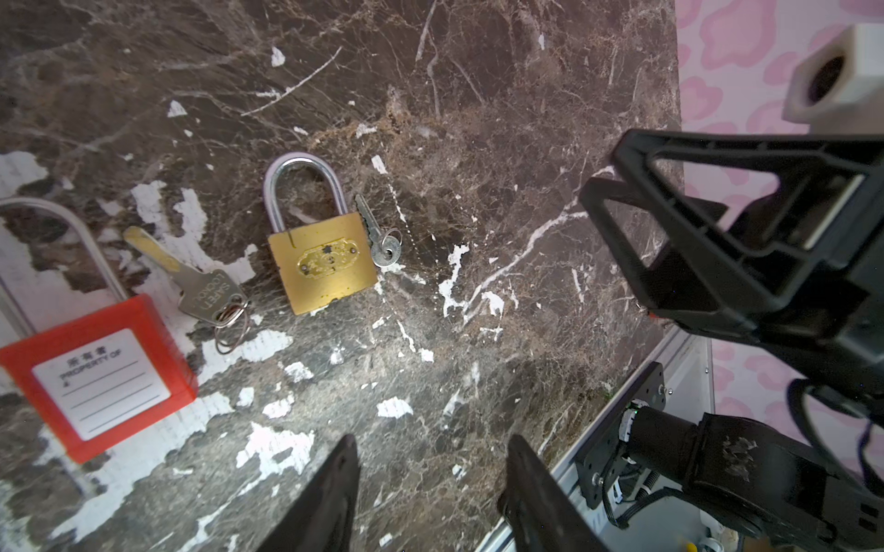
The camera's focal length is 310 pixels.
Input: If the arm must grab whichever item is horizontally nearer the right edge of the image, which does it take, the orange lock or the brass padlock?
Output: the brass padlock
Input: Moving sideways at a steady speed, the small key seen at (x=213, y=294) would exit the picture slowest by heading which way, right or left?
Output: right
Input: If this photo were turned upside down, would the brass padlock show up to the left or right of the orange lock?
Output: left
